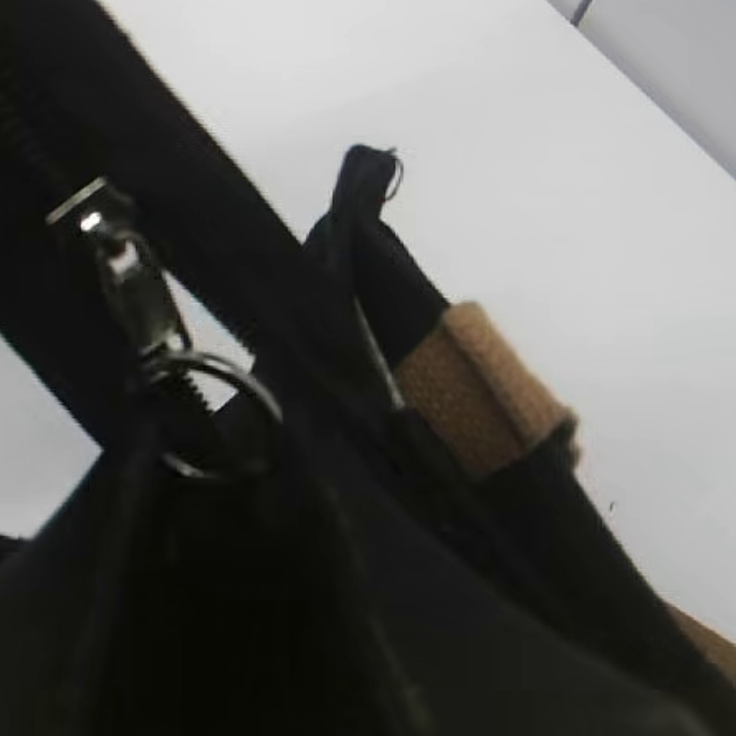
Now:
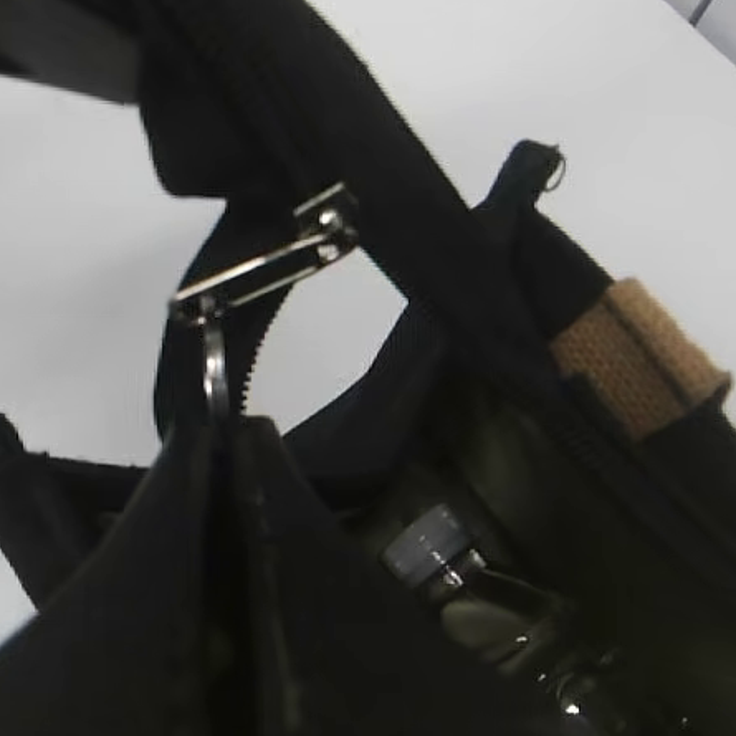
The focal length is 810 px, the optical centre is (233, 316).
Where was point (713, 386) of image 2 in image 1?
[550, 426]
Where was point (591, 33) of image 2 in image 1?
[474, 31]
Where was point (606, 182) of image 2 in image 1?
[487, 182]
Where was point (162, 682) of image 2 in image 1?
on the gripper
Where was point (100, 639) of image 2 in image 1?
on the gripper
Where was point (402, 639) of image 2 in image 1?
on the gripper
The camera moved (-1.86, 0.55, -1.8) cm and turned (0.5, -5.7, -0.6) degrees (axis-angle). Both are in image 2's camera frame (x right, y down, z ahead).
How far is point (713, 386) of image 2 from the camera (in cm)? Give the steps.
Same point in image 1: (550, 426)
Lens distortion: small
Corrected for the turn = (550, 426) rotated by (-0.5, 5.7, 0.6) degrees = (646, 442)
Disparity in x = 646 - 713 = -67 px
Pixels from centre = 646 - 233 = 413 px
Depth = (focal length * move right - pixels from centre * move ahead) / disparity = (810 * (-1.86) - 413 * (-1.8)) / (-67) = (-1506.6 - (-743.4)) / (-67) = -763.2 / (-67) = 11.4 cm
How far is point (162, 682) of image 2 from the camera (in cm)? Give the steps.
Same point in image 1: it moves with the camera, so can't triangulate
Depth by eye ~ 6.1 cm
